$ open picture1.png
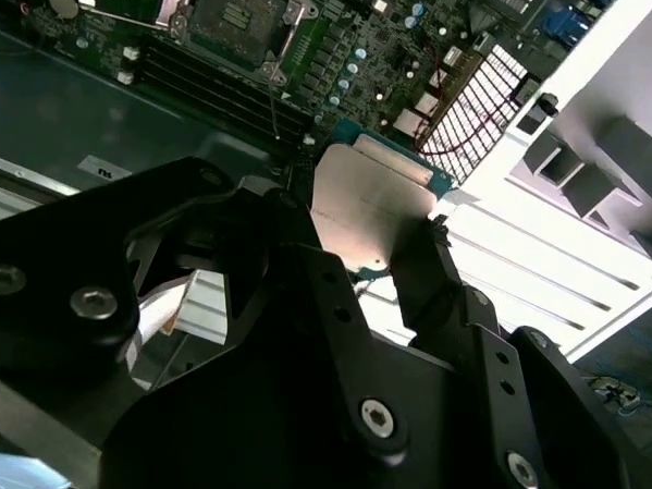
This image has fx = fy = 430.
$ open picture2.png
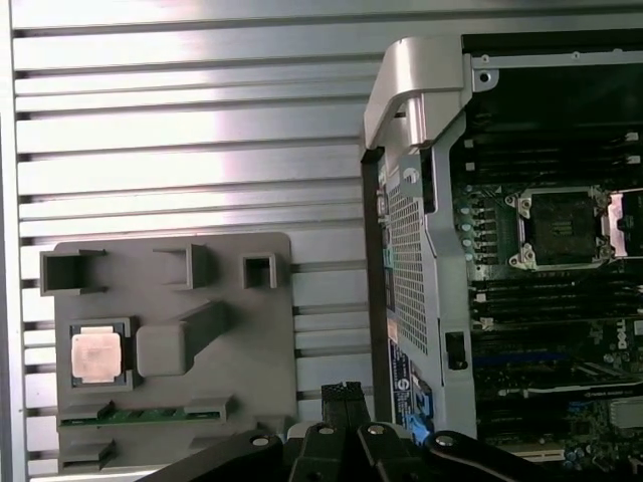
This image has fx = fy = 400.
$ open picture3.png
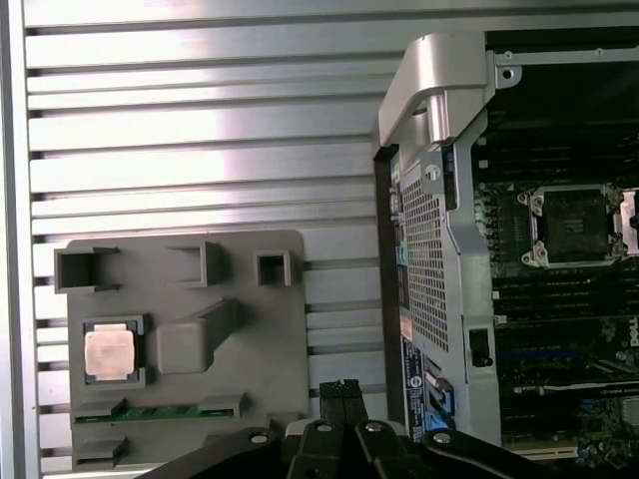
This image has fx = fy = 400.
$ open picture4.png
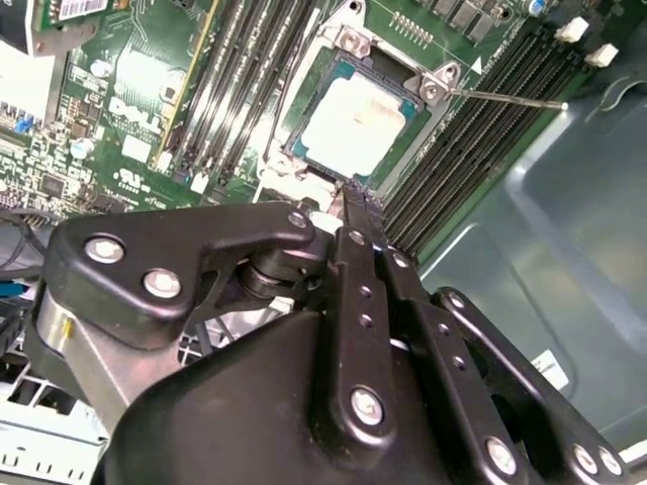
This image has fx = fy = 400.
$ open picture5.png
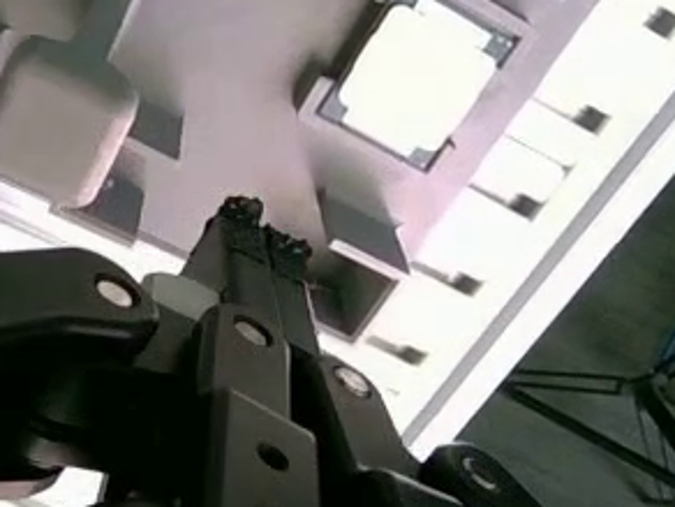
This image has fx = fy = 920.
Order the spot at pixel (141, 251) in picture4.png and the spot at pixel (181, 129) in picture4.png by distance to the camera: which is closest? Between the spot at pixel (141, 251) in picture4.png and the spot at pixel (181, 129) in picture4.png, the one more in the foreground is the spot at pixel (141, 251) in picture4.png.
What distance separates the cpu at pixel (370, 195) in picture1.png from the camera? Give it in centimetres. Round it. Measured from the camera, the cpu at pixel (370, 195) in picture1.png is 14 centimetres away.
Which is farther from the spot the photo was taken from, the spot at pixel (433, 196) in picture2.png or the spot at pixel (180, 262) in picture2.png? Looking at the spot at pixel (433, 196) in picture2.png and the spot at pixel (180, 262) in picture2.png, the one further back is the spot at pixel (180, 262) in picture2.png.
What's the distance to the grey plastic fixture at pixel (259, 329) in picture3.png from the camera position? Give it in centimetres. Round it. The grey plastic fixture at pixel (259, 329) in picture3.png appears at a camera distance of 37 centimetres.
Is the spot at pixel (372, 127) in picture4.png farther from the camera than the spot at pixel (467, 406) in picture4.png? yes
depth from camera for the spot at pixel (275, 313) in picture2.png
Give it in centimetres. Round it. The camera's distance to the spot at pixel (275, 313) in picture2.png comes out to 37 centimetres.
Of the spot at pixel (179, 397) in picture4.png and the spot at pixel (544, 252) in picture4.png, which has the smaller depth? Checking the spot at pixel (179, 397) in picture4.png against the spot at pixel (544, 252) in picture4.png, the one with less depth is the spot at pixel (179, 397) in picture4.png.
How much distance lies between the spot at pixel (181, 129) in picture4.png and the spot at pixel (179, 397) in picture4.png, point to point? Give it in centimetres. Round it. The estimated distance from the spot at pixel (179, 397) in picture4.png to the spot at pixel (181, 129) in picture4.png is 17 centimetres.
